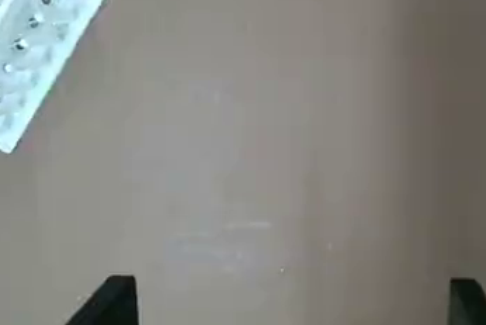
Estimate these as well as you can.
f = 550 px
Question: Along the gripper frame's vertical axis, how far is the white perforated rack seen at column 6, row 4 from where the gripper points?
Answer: up 10.1 cm

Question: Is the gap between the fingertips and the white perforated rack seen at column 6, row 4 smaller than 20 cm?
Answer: no

